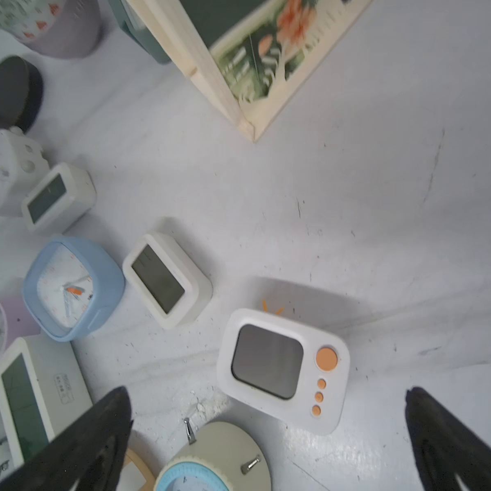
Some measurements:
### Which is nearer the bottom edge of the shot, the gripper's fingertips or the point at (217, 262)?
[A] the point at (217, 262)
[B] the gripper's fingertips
B

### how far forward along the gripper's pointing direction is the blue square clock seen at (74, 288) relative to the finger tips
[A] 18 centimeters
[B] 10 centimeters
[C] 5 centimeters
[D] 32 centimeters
A

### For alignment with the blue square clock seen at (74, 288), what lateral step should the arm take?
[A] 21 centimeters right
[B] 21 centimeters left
B

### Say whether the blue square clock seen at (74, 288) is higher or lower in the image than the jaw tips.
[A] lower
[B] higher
B

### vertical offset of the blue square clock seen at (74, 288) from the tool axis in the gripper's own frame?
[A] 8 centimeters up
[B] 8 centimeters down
B

